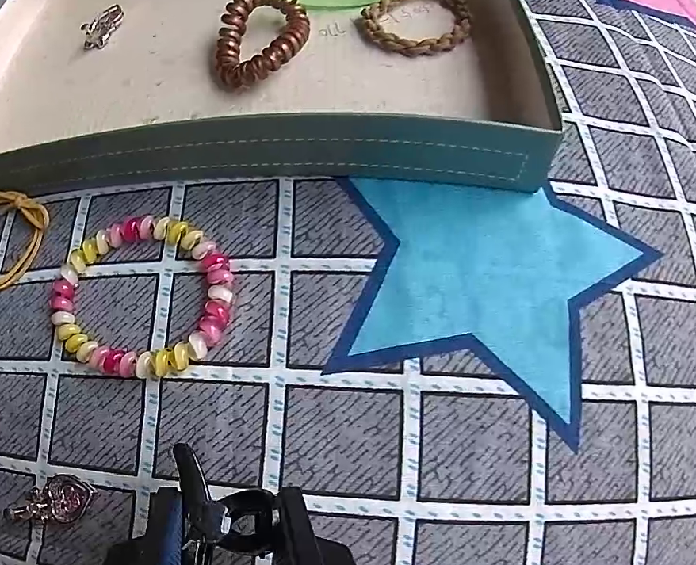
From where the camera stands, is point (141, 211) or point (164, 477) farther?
point (141, 211)

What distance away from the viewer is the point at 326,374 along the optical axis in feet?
0.50

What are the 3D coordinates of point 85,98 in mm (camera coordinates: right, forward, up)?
(-123, 208, 99)

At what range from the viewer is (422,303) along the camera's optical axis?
0.16 m

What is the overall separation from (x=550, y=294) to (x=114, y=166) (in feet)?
0.55

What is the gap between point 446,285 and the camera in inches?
6.47

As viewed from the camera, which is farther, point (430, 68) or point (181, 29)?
point (181, 29)

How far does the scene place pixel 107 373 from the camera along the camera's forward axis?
0.15 metres

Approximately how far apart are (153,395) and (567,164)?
184 mm

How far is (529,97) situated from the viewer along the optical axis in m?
0.17

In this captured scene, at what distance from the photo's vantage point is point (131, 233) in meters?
0.17

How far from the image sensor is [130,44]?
0.22 metres

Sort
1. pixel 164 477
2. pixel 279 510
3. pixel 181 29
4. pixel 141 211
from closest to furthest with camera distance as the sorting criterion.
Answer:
pixel 279 510 < pixel 164 477 < pixel 141 211 < pixel 181 29

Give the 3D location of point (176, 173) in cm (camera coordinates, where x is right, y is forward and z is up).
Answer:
(-6.5, 18.1, 4.4)

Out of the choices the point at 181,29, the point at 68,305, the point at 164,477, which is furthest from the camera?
the point at 181,29

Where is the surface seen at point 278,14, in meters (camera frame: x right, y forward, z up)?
(-0.026, 0.221, 0.138)

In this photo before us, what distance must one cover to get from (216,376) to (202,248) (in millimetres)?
46

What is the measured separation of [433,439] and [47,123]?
8.91 inches

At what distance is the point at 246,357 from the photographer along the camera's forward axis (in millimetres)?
155

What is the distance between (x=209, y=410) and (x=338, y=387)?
0.04 meters

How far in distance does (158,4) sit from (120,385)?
0.22 metres

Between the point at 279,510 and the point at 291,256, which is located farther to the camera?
the point at 291,256

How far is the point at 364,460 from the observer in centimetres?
14.2
